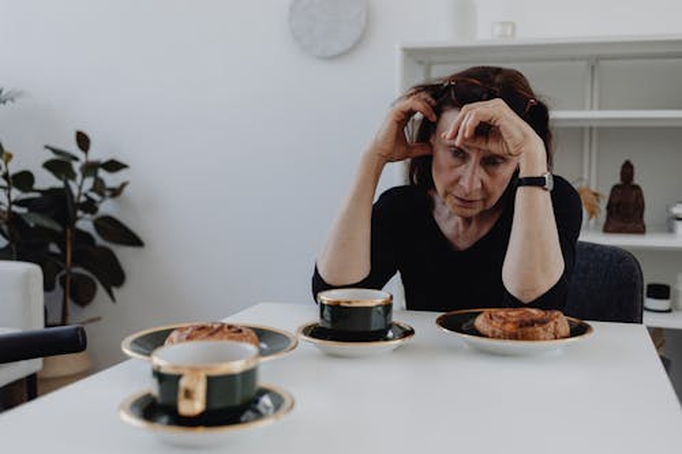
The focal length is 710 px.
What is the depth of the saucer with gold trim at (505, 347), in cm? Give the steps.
Endpoints: (435, 319), (592, 333)
Real span ~ 18.7 cm
Apparent span = sqrt((592 - 435)**2 + (333 - 319)**2) = 158 px
Distance = focal length * real span / apparent span = 710 * 18.7 / 158 = 84.0 cm
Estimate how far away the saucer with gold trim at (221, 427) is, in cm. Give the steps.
Endpoints: (119, 414), (294, 407)
Real span ~ 13.6 cm
Apparent span = sqrt((294 - 119)**2 + (414 - 407)**2) = 175 px
Distance = focal length * real span / apparent span = 710 * 13.6 / 175 = 55.2 cm
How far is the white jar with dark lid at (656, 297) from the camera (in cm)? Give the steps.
Endpoints: (657, 282), (657, 312)
Real span ~ 9.1 cm
Apparent span = 312 - 282 = 30 px
Distance = focal length * real span / apparent span = 710 * 9.1 / 30 = 215.4 cm
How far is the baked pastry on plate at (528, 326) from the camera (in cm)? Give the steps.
Endpoints: (473, 324), (570, 324)
Real span ~ 11.8 cm
Apparent span = 570 - 473 = 97 px
Distance = focal length * real span / apparent span = 710 * 11.8 / 97 = 86.4 cm
